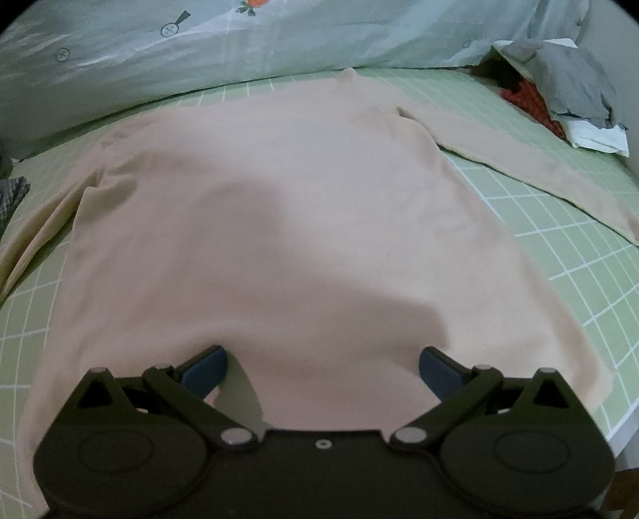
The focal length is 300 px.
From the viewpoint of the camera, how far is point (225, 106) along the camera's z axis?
330 mm

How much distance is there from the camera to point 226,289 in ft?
0.55

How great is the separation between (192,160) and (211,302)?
5.94 inches

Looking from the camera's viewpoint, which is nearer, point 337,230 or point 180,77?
point 337,230

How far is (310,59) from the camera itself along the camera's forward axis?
394mm

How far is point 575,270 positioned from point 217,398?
281 mm

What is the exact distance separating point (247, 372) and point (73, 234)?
0.20 m

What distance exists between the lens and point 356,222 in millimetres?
202

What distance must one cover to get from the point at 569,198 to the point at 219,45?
19.85 inches

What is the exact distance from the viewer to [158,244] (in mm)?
186

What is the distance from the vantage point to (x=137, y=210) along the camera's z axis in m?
0.21

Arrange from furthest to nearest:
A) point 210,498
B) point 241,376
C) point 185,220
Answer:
point 185,220 > point 241,376 > point 210,498

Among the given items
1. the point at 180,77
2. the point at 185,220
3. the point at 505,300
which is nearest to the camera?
the point at 505,300

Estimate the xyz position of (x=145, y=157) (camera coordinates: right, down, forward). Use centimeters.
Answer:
(-17.5, -11.8, 23.1)

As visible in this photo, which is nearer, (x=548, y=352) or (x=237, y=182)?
(x=548, y=352)

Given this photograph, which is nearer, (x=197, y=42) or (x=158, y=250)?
(x=158, y=250)

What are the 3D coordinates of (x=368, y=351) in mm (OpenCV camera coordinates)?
(21, 37, 148)

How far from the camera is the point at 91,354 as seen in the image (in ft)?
0.46

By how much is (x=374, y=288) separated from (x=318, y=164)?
0.13 meters

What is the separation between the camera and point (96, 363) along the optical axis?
0.14 meters

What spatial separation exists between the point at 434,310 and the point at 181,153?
0.829ft

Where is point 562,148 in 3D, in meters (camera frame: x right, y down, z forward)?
(0.383, -0.214, 0.340)

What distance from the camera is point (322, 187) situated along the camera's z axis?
22.3 centimetres
